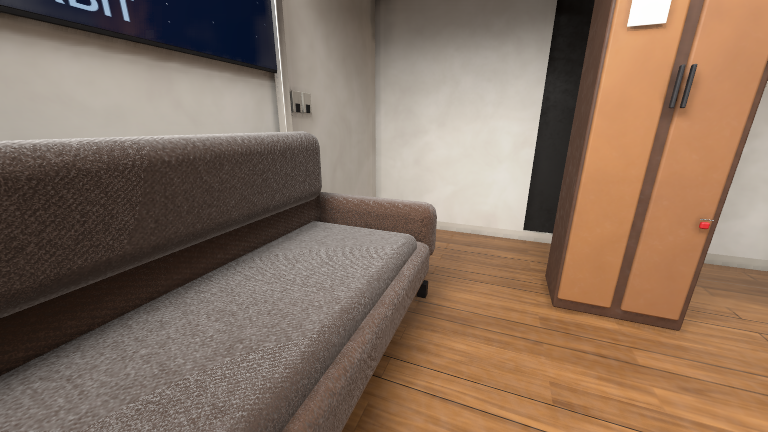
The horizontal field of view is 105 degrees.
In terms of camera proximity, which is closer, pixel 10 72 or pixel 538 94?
pixel 10 72

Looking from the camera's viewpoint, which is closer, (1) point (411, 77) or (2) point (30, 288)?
(2) point (30, 288)

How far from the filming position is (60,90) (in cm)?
92.3

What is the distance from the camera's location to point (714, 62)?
1.283 meters

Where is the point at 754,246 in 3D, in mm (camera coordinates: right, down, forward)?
(2850, 235, 2290)

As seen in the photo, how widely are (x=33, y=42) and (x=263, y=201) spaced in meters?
0.784

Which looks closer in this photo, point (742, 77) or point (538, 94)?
point (742, 77)

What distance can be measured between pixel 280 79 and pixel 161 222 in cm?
114.7

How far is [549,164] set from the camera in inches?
107.14

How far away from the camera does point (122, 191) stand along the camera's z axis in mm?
799

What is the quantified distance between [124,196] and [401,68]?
2.654 meters

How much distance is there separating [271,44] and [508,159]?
7.029 ft

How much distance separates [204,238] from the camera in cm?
106.9

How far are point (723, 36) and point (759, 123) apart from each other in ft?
4.895

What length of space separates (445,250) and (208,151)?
207.5 centimetres

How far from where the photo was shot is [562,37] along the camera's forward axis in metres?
2.439

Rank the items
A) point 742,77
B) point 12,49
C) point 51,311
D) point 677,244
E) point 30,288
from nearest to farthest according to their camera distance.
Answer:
point 30,288, point 51,311, point 12,49, point 742,77, point 677,244

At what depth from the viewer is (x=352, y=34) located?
2.506 meters

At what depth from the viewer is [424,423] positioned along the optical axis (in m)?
1.122

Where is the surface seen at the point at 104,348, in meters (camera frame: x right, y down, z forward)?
(-0.736, 0.349, 0.784)

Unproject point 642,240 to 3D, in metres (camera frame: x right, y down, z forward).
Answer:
(1.351, 0.128, 1.556)

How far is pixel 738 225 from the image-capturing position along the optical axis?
229.1cm

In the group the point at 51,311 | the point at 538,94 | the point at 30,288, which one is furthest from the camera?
the point at 538,94
